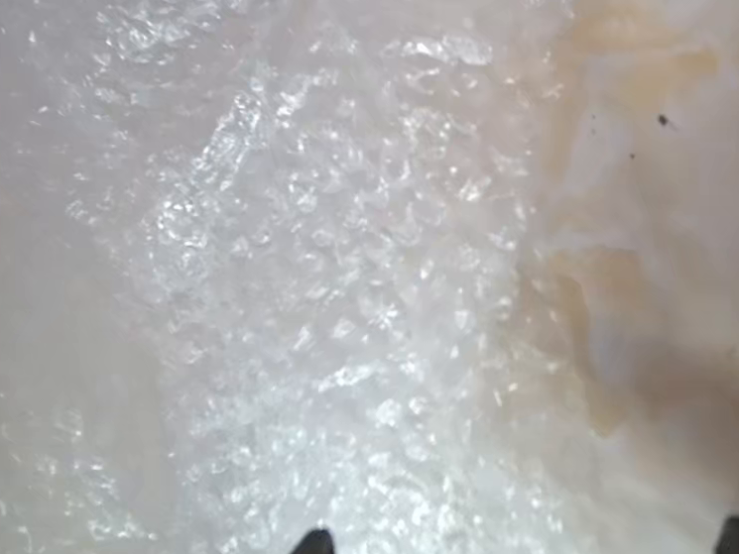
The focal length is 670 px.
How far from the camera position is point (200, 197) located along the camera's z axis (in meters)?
0.218

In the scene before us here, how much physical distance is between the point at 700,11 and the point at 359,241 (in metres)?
0.090

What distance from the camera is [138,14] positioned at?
0.830 ft

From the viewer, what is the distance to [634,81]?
0.335 feet

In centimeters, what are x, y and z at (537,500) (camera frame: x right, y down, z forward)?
(3.1, 3.8, 12.2)

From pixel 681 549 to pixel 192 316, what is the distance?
0.161m

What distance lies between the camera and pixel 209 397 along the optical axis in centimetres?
21.5

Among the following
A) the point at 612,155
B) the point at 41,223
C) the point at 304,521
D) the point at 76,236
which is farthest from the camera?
the point at 41,223

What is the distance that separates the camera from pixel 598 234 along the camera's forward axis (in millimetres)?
109

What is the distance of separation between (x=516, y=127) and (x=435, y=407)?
0.057 meters

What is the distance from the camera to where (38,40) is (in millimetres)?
345

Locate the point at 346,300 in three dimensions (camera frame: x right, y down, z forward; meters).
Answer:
(-0.004, 0.004, 0.163)

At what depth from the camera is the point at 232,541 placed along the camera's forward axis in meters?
0.207

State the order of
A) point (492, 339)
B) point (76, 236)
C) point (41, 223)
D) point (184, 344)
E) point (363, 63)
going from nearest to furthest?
point (492, 339)
point (363, 63)
point (184, 344)
point (76, 236)
point (41, 223)

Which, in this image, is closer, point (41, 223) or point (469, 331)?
point (469, 331)

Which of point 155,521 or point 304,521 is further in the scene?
point 155,521

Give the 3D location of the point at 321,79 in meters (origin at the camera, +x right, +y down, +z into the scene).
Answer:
(-0.011, -0.047, 0.169)

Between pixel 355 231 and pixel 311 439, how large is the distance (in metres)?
0.051

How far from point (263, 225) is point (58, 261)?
0.161 m

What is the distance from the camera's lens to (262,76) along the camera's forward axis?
19.0cm

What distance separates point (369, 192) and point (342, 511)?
2.77 inches

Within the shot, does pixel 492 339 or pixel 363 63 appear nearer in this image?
pixel 492 339

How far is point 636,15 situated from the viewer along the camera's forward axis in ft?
0.331
